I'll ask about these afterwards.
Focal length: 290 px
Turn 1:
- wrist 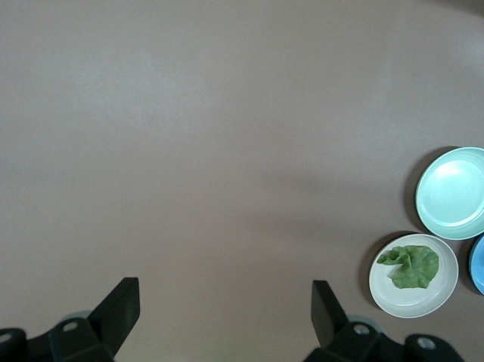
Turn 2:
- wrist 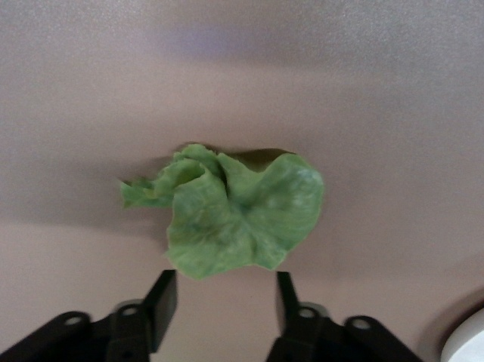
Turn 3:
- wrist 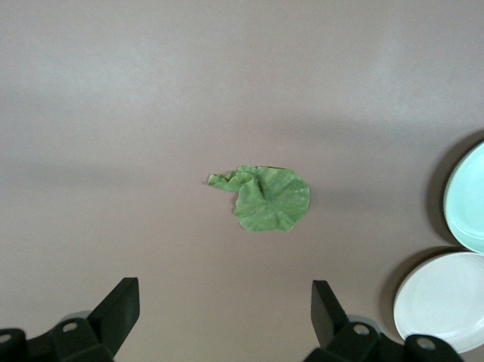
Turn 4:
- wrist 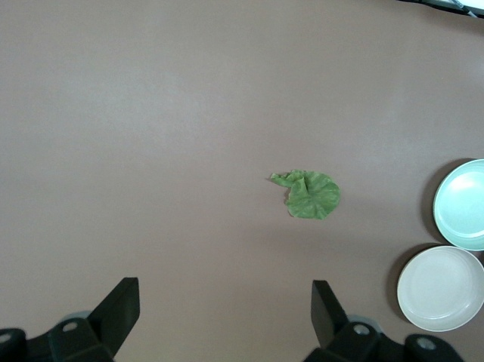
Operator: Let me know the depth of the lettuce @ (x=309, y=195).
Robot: Somewhere near 24.5 inches.
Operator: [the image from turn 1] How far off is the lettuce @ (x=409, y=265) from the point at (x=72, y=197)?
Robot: Best guess: 28.7 inches.
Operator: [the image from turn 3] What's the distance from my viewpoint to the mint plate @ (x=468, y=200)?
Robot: Maybe 17.6 inches.
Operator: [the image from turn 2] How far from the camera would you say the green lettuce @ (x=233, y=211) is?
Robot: The camera is 7.3 inches from the green lettuce @ (x=233, y=211).
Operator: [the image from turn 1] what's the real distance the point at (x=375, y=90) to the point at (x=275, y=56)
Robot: I'd say 8.4 inches.
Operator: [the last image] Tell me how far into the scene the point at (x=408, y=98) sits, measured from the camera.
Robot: The camera is 24.0 inches from the point at (x=408, y=98).
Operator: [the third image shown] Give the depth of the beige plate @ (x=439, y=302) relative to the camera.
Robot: It's roughly 19.4 inches from the lens.
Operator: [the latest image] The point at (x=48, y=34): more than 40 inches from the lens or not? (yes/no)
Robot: No.
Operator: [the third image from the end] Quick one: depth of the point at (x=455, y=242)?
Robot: Roughly 9.5 inches from the viewpoint.
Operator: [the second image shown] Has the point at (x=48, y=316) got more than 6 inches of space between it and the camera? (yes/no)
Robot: Yes.
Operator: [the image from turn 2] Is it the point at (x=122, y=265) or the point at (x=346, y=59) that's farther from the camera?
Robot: The point at (x=122, y=265) is farther.
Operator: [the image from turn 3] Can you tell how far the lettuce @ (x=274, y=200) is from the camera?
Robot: Close to 17.4 inches.
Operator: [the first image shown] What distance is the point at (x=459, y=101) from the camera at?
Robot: It's about 23.6 inches away.
